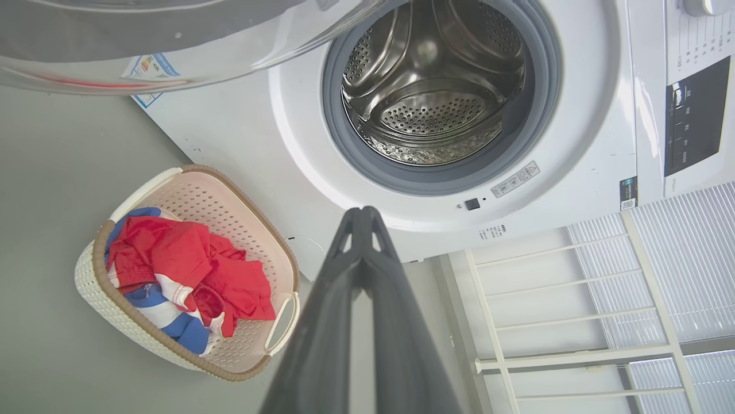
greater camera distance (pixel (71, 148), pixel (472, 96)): pixel (472, 96)
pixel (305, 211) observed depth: 59.3 centimetres
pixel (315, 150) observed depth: 51.5 centimetres
